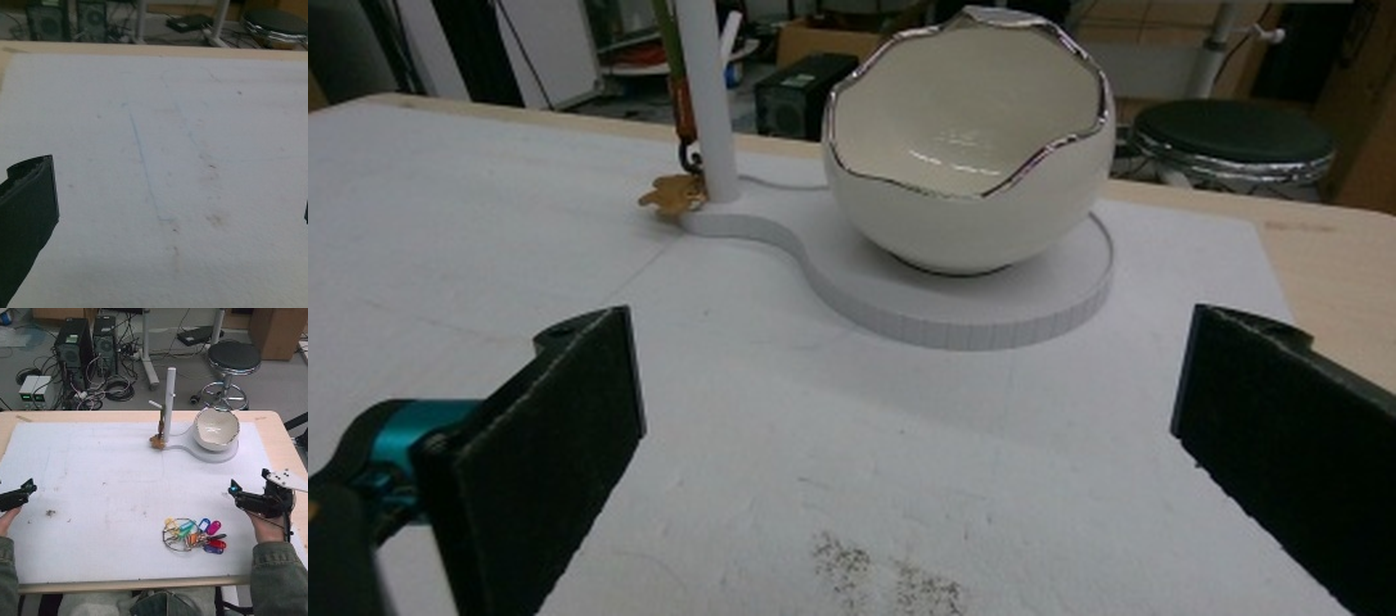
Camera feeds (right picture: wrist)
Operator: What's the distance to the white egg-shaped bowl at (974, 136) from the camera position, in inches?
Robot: 12.3 in.
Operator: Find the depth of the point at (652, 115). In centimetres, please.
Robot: 243.3 cm.
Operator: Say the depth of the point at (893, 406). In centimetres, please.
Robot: 23.3 cm.
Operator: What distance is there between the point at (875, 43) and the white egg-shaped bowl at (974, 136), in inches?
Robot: 88.2 in.
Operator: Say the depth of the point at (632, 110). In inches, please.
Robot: 97.6 in.
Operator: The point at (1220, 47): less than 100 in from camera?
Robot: Yes.
